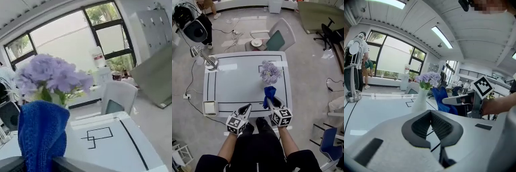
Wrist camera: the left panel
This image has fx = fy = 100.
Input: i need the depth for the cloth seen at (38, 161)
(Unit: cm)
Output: about 6.6 centimeters
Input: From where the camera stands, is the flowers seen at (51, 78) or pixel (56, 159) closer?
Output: pixel (56, 159)
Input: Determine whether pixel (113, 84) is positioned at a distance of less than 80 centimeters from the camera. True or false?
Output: false
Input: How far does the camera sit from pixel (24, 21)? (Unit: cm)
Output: about 235.6 centimeters
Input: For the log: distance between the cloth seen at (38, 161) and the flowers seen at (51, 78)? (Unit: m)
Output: about 0.107 meters
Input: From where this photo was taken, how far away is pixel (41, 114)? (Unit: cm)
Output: about 8.8 centimeters
